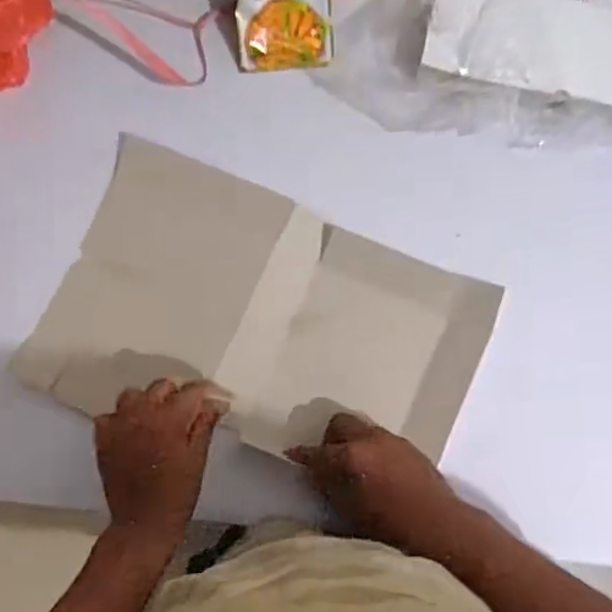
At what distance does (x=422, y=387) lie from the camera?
579 millimetres

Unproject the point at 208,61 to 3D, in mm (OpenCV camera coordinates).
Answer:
(-91, -224, 643)

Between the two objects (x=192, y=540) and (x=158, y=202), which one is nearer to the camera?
(x=192, y=540)

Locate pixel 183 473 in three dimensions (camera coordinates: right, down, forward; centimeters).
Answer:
(-8.9, 12.1, 49.1)

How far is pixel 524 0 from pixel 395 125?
142mm

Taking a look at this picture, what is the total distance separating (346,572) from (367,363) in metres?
0.27

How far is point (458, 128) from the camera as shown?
618 mm

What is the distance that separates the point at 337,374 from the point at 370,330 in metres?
0.05

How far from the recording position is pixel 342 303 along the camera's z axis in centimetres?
59.9

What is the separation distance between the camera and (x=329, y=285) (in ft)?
1.97

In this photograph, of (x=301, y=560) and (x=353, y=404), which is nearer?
(x=301, y=560)

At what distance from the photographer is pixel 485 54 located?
587mm

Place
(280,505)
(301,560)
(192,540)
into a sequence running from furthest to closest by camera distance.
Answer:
(280,505)
(192,540)
(301,560)

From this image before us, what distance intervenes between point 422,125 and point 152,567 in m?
0.43

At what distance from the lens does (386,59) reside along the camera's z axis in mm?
610

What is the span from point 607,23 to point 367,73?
0.656 ft

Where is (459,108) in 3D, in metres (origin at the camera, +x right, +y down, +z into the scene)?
(0.130, -0.168, 0.605)

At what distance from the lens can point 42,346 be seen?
57.1 centimetres

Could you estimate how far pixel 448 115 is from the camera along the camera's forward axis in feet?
2.01

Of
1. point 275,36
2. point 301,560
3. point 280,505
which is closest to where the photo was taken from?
point 301,560

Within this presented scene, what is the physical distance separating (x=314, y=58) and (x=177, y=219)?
7.46 inches

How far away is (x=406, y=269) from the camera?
1.938 feet
